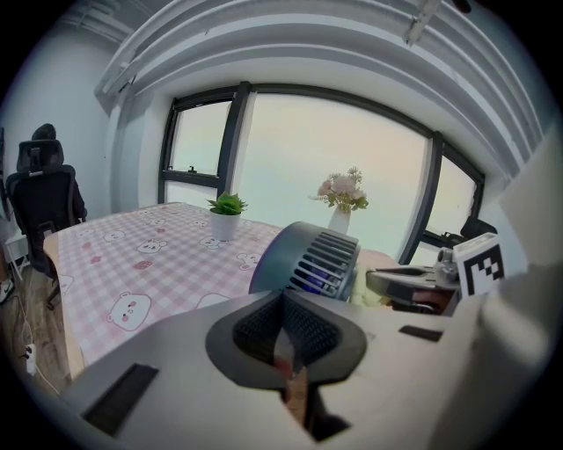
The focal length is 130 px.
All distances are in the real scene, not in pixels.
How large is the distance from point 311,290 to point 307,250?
38 mm

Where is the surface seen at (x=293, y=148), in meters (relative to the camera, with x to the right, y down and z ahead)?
(0.092, -0.598, 0.947)

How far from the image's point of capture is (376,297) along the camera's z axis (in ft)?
0.49

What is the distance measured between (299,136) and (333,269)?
1.08 m

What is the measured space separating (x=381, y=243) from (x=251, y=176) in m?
1.26

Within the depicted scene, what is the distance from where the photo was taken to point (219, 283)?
0.26 metres

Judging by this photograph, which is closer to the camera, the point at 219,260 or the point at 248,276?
the point at 248,276

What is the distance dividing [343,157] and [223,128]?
106.3cm

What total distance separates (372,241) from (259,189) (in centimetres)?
105.8

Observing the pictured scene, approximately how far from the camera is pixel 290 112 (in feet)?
2.85

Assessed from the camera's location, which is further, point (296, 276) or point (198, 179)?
point (198, 179)

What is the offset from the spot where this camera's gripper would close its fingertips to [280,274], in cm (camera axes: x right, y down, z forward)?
(-0.9, -0.6, 1.3)

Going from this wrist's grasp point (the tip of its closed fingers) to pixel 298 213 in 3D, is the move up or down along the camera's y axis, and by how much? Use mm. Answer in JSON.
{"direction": "up", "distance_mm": 156}

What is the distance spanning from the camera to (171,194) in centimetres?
129.6

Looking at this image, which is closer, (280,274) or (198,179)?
(280,274)

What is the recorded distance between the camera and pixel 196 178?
1.14m

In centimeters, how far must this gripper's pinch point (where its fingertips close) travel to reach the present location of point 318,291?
2.6

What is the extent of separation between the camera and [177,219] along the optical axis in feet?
1.70

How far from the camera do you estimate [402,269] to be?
16.7cm

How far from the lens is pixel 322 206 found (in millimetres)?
1022

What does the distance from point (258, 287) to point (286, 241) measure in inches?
2.22

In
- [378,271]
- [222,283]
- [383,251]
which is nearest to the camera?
[378,271]

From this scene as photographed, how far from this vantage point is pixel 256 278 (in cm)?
13.1

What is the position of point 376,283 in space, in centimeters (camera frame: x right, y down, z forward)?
(13.5, 8.3, 15.7)

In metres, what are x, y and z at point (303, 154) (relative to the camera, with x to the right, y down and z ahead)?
(0.166, -0.551, 0.943)

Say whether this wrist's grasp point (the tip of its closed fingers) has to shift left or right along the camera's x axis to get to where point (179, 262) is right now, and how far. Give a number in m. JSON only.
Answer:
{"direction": "left", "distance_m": 0.266}

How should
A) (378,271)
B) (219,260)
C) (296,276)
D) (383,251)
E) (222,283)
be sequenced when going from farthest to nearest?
(383,251), (219,260), (222,283), (378,271), (296,276)
